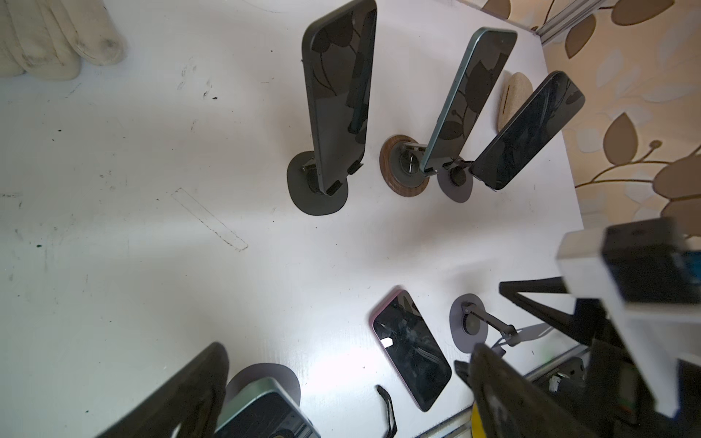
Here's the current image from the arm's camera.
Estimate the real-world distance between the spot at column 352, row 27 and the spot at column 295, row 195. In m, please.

Roughly 0.183 m

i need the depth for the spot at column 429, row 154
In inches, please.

Roughly 11.4 in

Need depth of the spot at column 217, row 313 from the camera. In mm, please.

Roughly 251 mm

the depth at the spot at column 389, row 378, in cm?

Roughly 31.6 cm

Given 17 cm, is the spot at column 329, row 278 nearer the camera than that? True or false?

False

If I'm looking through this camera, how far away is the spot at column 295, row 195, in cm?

Roughly 30.4 cm

